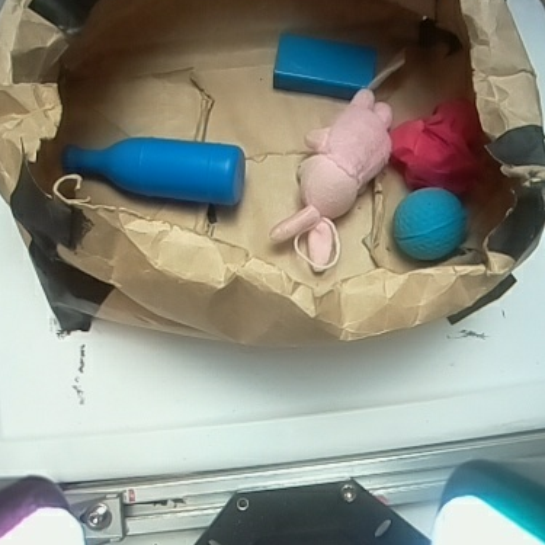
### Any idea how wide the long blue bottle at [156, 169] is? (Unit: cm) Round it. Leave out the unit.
3

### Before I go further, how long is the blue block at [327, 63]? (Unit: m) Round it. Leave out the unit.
0.06

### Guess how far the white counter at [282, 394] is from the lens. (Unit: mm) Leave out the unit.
280

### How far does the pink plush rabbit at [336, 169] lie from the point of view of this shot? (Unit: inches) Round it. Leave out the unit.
10

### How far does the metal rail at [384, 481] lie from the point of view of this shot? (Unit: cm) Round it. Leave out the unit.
28

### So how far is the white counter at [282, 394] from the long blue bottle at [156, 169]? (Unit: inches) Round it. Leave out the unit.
6

